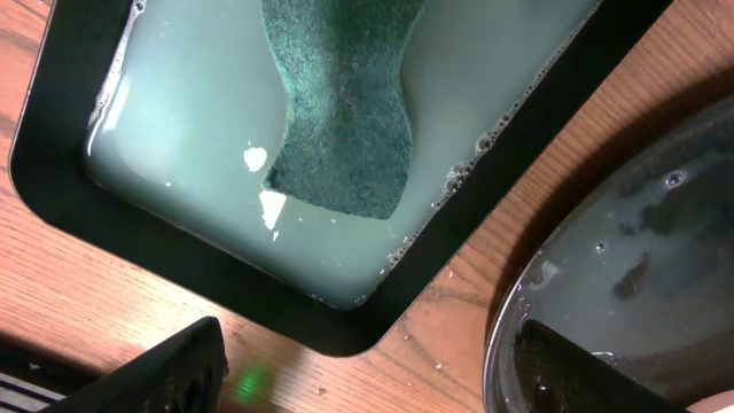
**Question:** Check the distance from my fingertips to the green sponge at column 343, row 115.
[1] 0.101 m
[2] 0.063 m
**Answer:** [1]

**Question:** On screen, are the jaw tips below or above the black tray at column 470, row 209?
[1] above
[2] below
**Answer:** [2]

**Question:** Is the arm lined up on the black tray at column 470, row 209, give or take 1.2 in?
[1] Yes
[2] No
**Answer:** [2]

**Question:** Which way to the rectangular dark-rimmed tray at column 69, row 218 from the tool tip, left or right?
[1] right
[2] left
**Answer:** [2]

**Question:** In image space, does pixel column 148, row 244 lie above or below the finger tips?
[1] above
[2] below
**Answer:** [1]

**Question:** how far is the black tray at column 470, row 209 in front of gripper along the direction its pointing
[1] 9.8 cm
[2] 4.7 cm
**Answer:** [1]

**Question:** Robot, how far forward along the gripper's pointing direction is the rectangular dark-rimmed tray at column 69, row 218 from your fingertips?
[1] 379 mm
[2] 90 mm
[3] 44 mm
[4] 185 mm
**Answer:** [2]

